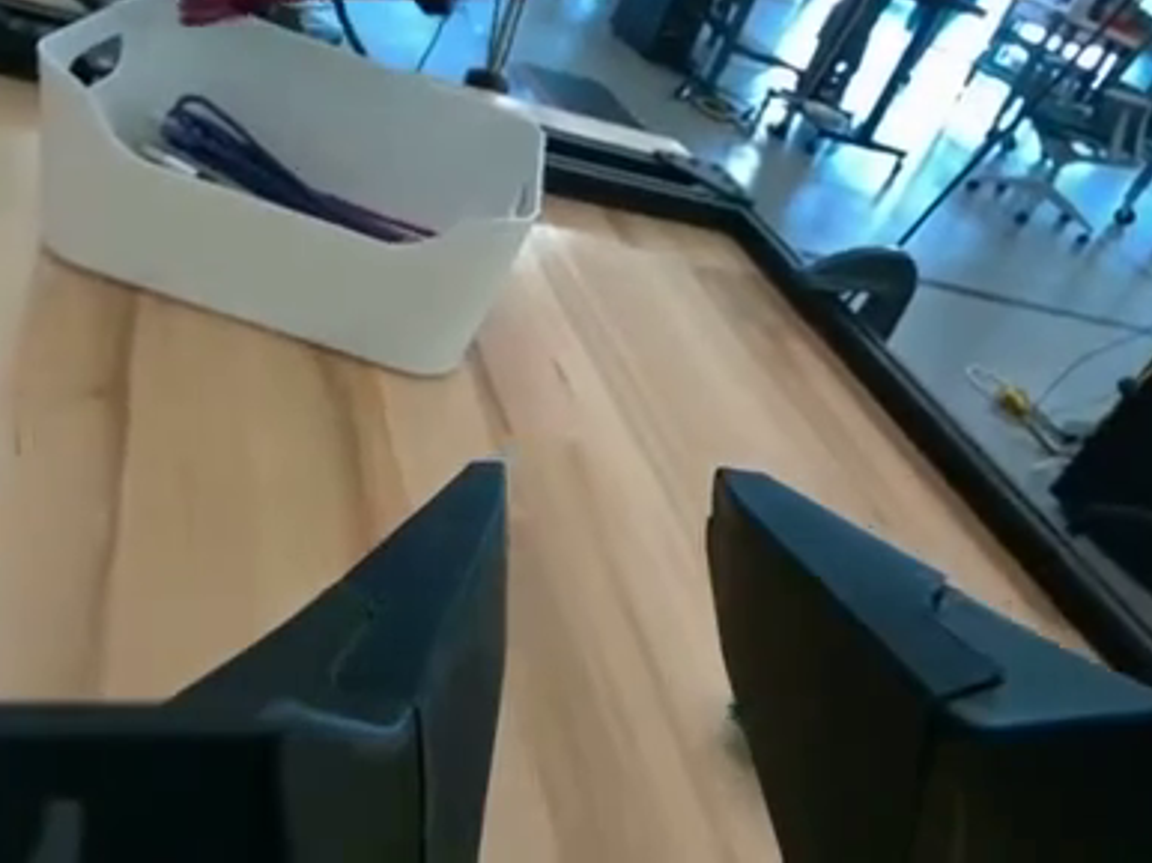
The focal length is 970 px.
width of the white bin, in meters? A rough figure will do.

0.18

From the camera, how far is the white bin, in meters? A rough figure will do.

0.48

